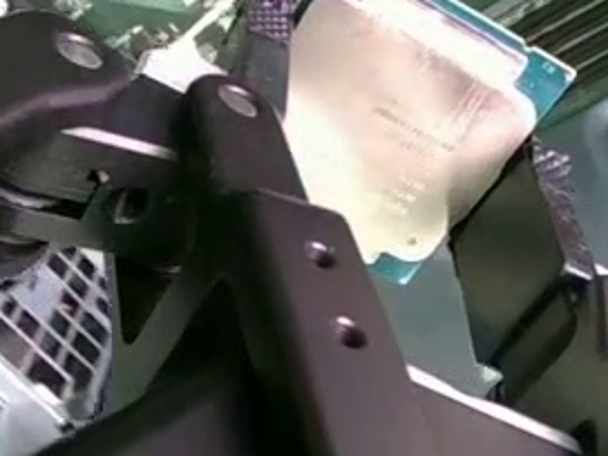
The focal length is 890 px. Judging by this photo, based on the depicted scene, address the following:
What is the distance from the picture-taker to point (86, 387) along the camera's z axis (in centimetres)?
37.1

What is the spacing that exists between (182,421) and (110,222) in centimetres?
3.9

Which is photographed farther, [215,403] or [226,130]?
[226,130]

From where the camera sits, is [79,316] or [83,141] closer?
[83,141]

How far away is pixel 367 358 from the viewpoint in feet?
0.255

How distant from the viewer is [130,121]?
0.105m

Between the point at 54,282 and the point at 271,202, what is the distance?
31.4 centimetres

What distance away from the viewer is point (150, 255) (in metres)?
0.109

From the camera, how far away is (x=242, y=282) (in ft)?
0.275

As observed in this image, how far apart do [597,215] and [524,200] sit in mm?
169

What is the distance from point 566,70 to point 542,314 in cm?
4.0

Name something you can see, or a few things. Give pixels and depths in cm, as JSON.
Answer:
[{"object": "cpu", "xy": [399, 155], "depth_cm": 14.8}]

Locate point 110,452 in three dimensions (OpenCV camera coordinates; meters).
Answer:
(-0.014, 0.017, 0.067)

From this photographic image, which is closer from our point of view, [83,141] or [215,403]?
[215,403]

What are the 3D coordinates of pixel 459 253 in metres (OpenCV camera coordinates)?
(0.027, 0.004, 0.155)

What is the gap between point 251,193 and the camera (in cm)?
9.1

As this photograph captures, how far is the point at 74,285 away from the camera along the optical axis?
0.396m

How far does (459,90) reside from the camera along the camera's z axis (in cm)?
14.0
